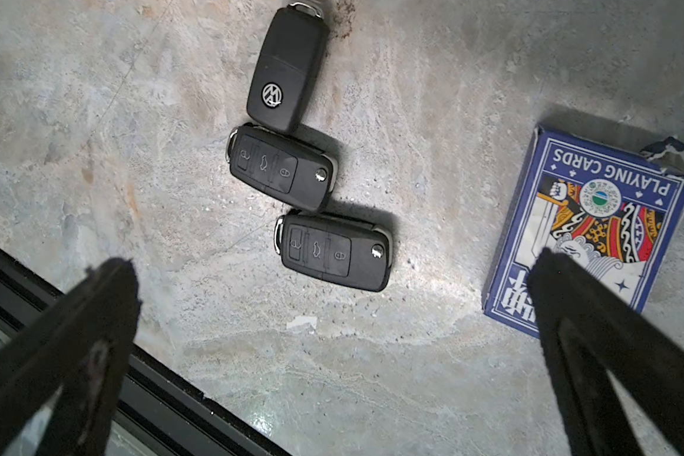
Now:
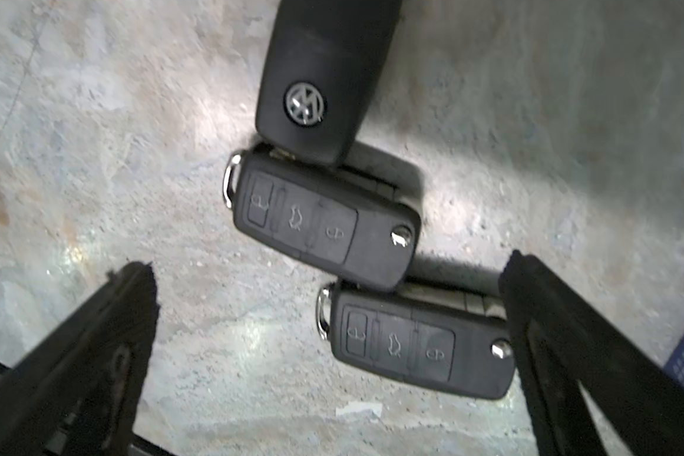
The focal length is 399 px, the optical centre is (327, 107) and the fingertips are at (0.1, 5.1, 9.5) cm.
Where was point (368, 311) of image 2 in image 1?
[302, 227]
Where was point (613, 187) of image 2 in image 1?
[443, 153]
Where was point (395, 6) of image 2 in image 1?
[321, 45]
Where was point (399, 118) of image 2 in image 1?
[327, 111]
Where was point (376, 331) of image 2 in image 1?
[306, 241]
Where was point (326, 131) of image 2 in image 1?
[282, 110]
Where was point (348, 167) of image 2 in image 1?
[298, 139]
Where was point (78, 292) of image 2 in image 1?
[127, 232]
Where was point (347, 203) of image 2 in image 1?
[292, 154]
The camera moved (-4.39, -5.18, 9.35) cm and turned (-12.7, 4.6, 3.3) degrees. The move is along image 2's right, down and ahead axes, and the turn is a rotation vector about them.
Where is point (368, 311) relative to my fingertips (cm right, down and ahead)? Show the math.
Same point in image 1: (302, 227)
Lens distortion: small
Without the rotation = (302, 227) rotated by (12.7, -4.6, -3.3) degrees = (275, 138)
Shift in y = 138 - 311 = -173 px
Pixels from centre = 138 - 107 = 31 px
Depth = (focal length * move down - pixels from centre * move ahead) / shift = (399 * (-5.18) - 31 * 9.35) / (-173) = (-2066.82 - 289.85) / (-173) = -2356.67 / (-173) = 13.6 cm
Right of the camera: about 1.4 cm
Down from the camera: about 6.5 cm
From the fingertips = (right, down, depth) - fingertips = (1.4, 6.5, 13.6) - (0.1, 5.1, 9.5) = (1.3, 1.4, 4.1) cm
Would the fingertips close on that exact spot? no
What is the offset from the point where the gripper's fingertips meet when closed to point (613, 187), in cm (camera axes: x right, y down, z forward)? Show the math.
Same point in image 1: (443, 153)
Lens distortion: small
Without the rotation = (443, 153) rotated by (12.7, -4.6, -3.3) degrees = (409, 58)
Shift in x = 409 - 613 = -204 px
Pixels from centre = 409 - 327 = 82 px
Depth = (focal length * move right - pixels from centre * move ahead) / shift = (399 * (-4.39) - 82 * 9.35) / (-204) = (-1751.61 - 766.7) / (-204) = -2518.31 / (-204) = 12.3 cm
Right of the camera: about 8.8 cm
Down from the camera: about 2.3 cm
From the fingertips = (right, down, depth) - fingertips = (8.8, 2.3, 12.3) - (0.1, 5.1, 9.5) = (8.7, -2.8, 2.8) cm
Would the fingertips close on that exact spot? no
